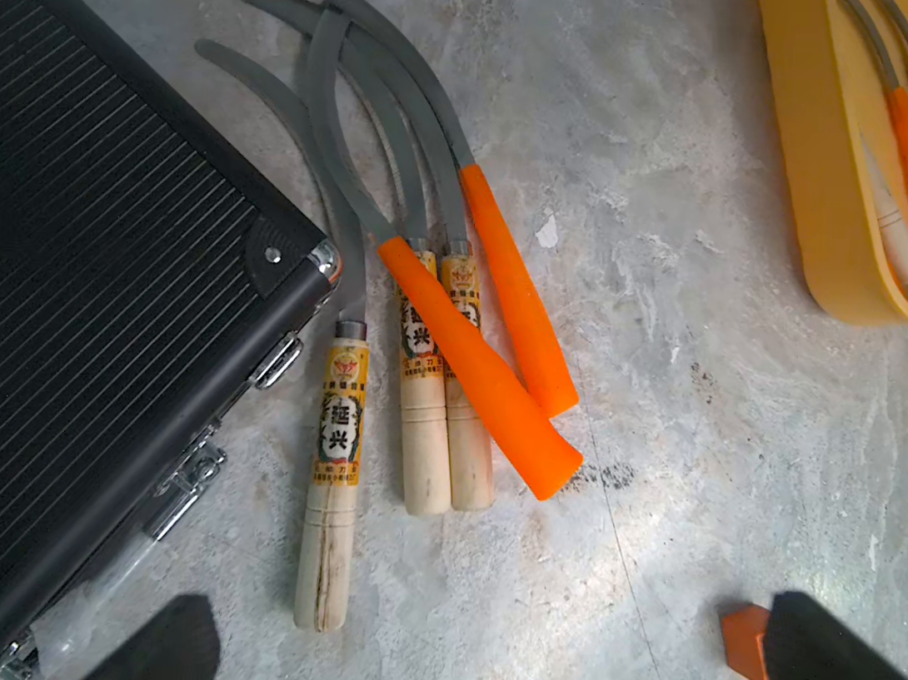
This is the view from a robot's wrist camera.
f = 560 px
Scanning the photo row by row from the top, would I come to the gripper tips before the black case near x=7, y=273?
no
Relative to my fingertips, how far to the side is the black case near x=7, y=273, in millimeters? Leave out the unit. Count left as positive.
+176
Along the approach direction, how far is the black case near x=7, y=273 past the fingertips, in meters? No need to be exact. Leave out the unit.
0.12
